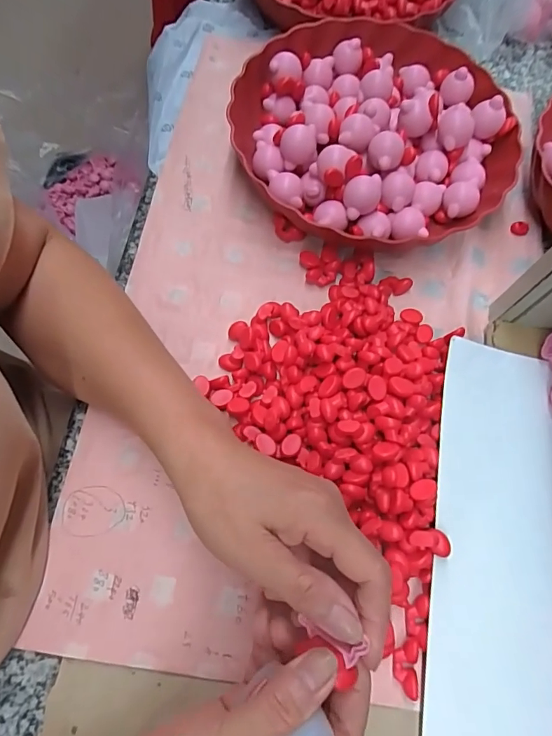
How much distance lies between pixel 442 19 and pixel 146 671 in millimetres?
629

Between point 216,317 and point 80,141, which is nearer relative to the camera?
point 216,317

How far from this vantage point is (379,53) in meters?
0.410

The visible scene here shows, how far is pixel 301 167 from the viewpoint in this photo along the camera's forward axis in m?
0.367

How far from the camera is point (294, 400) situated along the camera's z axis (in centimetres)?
31.2

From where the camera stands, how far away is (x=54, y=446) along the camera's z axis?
354 millimetres

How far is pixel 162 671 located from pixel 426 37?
54.3 centimetres

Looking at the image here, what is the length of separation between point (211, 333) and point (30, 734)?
27.3cm

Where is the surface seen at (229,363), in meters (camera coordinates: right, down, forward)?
(-0.035, -0.003, 0.333)

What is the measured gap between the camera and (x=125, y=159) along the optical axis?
1077mm

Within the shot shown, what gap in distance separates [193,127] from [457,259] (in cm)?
26.7

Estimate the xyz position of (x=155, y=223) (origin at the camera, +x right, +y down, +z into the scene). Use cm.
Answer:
(-10.5, -12.6, 38.4)

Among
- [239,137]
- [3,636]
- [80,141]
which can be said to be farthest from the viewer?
[80,141]

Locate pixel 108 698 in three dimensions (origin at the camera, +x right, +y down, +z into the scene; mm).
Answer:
(-99, 197, 263)

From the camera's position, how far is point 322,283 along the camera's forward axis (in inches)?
14.31

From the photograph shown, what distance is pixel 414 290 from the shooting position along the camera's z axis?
1.221 feet

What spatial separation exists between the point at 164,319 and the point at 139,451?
4.05 inches

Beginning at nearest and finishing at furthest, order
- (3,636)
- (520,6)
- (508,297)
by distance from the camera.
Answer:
(3,636)
(508,297)
(520,6)

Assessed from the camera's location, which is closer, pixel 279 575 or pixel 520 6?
pixel 279 575

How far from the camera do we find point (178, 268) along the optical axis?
36.1cm

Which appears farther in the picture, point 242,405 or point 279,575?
point 242,405

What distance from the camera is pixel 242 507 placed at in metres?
0.214

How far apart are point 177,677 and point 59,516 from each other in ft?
0.411
